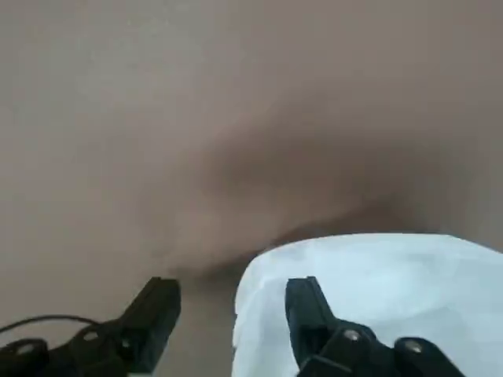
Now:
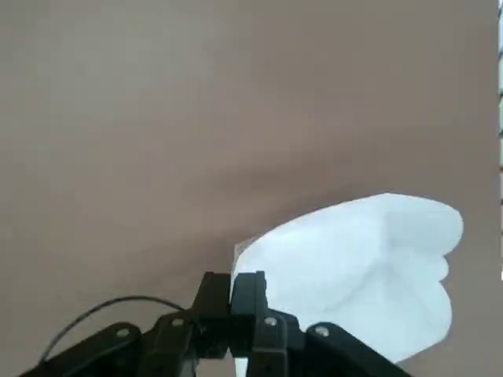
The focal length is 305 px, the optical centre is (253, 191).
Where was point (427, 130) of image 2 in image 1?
out of view
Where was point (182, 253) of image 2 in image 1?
[61, 253]
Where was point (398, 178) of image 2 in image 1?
[473, 32]
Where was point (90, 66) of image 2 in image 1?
out of view
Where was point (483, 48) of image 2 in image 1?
out of view
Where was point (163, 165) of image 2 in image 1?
out of view
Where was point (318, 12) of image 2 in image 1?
out of view
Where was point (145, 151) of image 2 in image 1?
out of view
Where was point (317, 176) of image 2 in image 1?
[285, 56]
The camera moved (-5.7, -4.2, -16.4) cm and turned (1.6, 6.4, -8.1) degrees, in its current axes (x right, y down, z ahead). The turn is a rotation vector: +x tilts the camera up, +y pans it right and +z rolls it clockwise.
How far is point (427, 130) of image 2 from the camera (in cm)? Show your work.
Same point in image 1: out of view, so can't triangulate
Depth ≈ 30.5 cm
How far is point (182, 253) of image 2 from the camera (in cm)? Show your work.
Same point in image 1: (61, 253)
Lens distortion: small
Corrected for the turn = (61, 253) rotated by (-1.6, -6.4, 8.1) degrees = (0, 235)
Shift in x = 0 - 182 = -182 px
Pixels from centre = 0 - 253 = -253 px
Depth = (focal length · move right - pixels from centre · move ahead) / shift = (305 · (-5.7) - (-253) · (-16.4)) / (-182) = (-1738.5 - 4149.2) / (-182) = -5887.7 / (-182) = 32.4 cm
